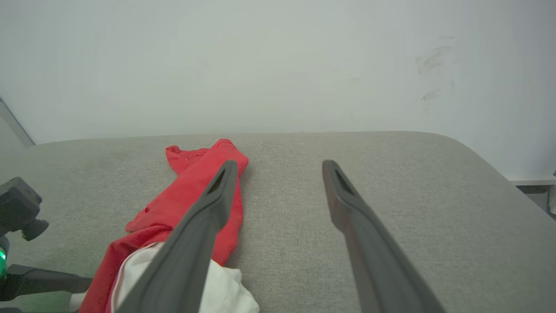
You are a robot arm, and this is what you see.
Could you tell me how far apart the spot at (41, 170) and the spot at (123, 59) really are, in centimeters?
35.5
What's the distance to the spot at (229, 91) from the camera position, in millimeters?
609
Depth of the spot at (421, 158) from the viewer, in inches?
13.9
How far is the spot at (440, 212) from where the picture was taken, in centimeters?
25.5
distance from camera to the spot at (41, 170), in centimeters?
39.8
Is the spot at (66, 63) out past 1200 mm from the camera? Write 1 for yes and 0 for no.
0
